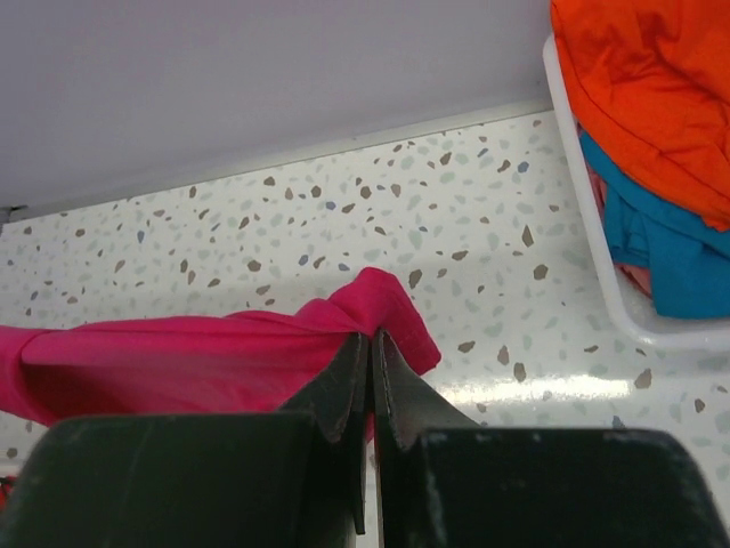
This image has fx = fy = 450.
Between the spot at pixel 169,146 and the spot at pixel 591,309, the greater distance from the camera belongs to the spot at pixel 169,146.
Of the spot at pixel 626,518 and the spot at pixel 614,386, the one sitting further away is the spot at pixel 614,386.
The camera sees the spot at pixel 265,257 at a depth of 23.5 in.
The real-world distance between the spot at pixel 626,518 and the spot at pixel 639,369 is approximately 19.0 in.
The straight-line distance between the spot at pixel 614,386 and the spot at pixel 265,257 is 17.1 in.
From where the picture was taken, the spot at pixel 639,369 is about 17.3 in away.
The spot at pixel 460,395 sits 18.7 in from the camera.
